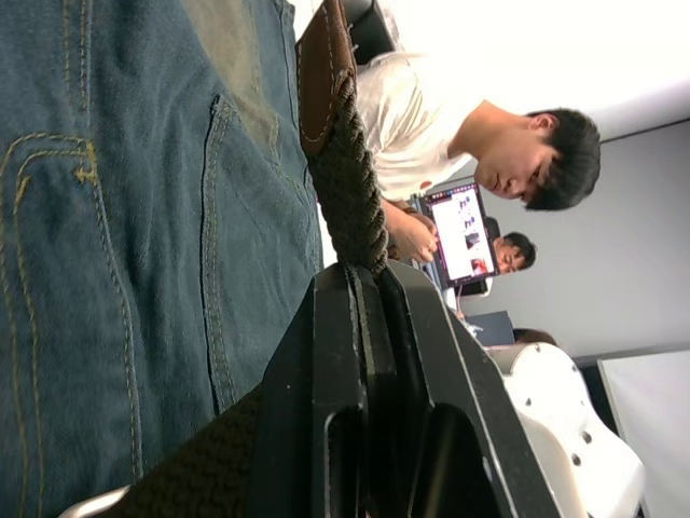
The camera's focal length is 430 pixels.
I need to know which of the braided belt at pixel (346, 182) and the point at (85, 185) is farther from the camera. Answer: The point at (85, 185), it's more distant.
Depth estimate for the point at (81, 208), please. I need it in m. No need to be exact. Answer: The point at (81, 208) sits about 0.16 m away.
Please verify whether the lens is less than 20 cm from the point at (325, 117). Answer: Yes.
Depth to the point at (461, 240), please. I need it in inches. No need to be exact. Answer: I'd estimate 59 in.
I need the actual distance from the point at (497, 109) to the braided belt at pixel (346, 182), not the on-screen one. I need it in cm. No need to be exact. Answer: It comes to 96 cm.
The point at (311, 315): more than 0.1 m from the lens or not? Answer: No.
